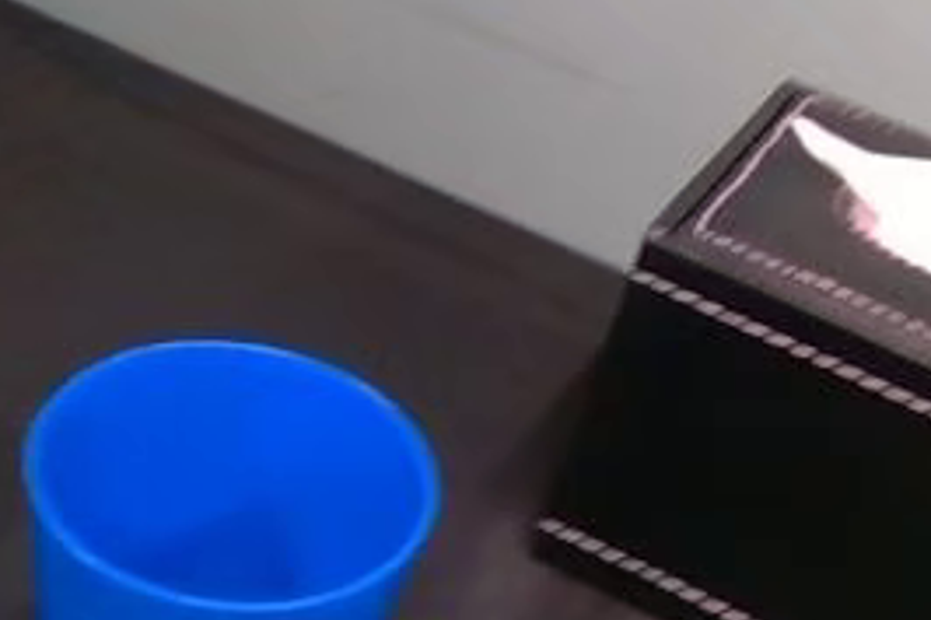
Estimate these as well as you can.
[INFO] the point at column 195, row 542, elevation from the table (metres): 0.039
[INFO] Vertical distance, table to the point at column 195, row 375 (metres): 0.075
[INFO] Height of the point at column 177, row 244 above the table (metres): 0.000
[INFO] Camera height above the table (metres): 0.230
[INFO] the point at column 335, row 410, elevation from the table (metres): 0.076
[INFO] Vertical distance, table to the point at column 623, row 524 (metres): 0.021
